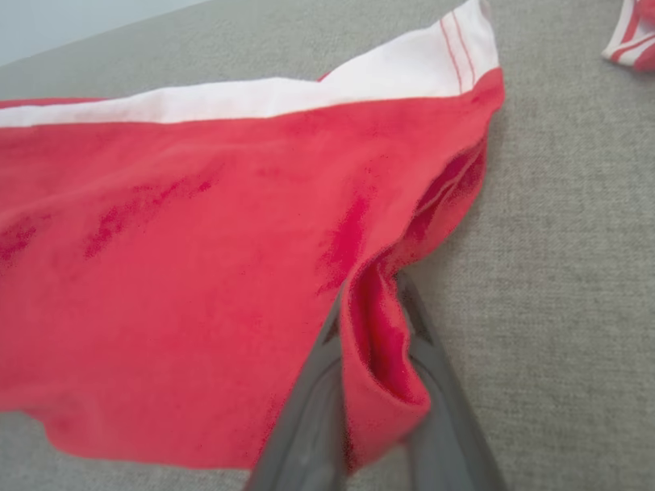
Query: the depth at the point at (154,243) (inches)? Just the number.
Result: 6.2
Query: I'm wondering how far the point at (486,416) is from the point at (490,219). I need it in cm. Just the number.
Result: 6.4
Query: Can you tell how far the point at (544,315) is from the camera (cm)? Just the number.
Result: 10.4
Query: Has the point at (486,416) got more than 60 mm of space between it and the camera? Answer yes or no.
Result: Yes.
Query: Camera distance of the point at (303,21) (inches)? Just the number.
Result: 10.6
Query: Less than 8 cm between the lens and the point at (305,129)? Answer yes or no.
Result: No.
